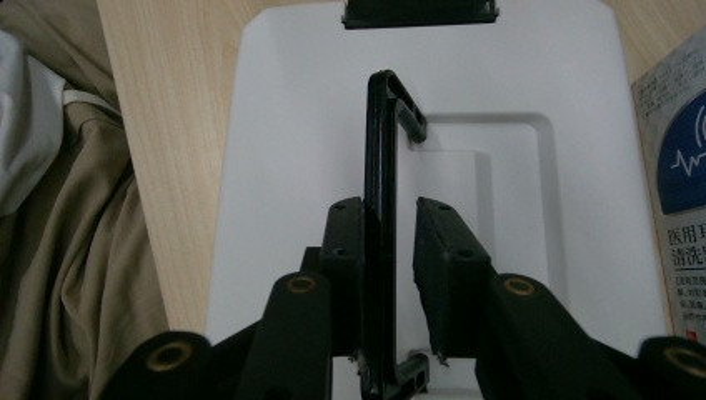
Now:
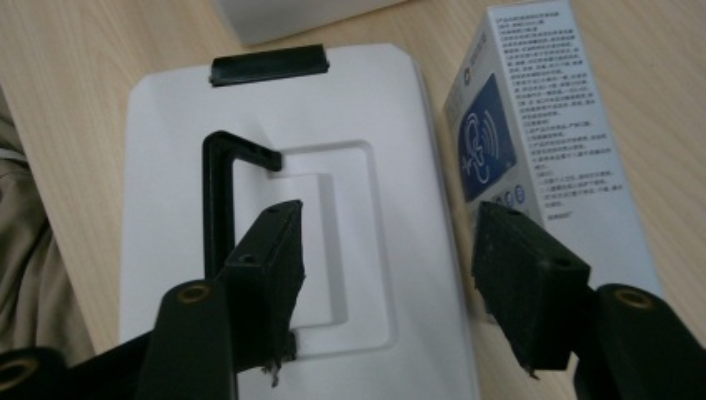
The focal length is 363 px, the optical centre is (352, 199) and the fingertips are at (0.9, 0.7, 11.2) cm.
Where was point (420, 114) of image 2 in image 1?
[622, 85]
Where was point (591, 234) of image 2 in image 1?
out of view
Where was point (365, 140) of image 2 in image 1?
[542, 114]
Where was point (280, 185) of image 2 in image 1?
[424, 160]
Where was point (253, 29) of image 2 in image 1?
out of view
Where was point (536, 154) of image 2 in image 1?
out of view
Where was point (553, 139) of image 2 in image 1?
out of view
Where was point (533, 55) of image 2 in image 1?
out of view
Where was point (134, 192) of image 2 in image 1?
[239, 148]
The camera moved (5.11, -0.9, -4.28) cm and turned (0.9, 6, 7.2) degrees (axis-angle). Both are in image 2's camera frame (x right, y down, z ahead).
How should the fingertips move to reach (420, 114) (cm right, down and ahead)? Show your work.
In image 1: (622, 85)
Lens distortion: small
Without the rotation = (622, 85) rotated by (-0.9, -6, -7.2) degrees = (551, 70)
Disparity in x = 551 - 420 = 131 px
Pixels from centre = 551 - 352 = 199 px
Depth = (focal length · move right - pixels from centre · move ahead) / disparity = (363 · 5.11 - 199 · (-4.28)) / 131 = (1854.93 - (-851.72)) / 131 = 2706.65 / 131 = 20.7 cm
Right of the camera = (x - centre x) · depth / focal length = (420 - 352) · 20.7 / 363 = 3.9 cm
Down from the camera = (y - centre y) · depth / focal length = (114 - 199) · 20.7 / 363 = -4.8 cm
From the fingertips = (right, down, depth) - fingertips = (3.9, -4.8, 20.7) - (0.9, 0.7, 11.2) = (3.0, -5.5, 9.5) cm
Is that point where the fingertips would close? no
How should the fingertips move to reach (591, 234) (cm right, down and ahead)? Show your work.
In image 1: out of view, so can't triangulate
Estimated depth ≈ 12.8 cm
Right of the camera = (x - centre x) · depth / focal length = (591 - 352) · 12.8 / 363 = 8.4 cm
Down from the camera = (y - centre y) · depth / focal length = (234 - 199) · 12.8 / 363 = 1.2 cm
From the fingertips = (right, down, depth) - fingertips = (8.4, 1.2, 12.8) - (0.9, 0.7, 11.2) = (7.5, 0.5, 1.6) cm
Is that point where the fingertips would close? no
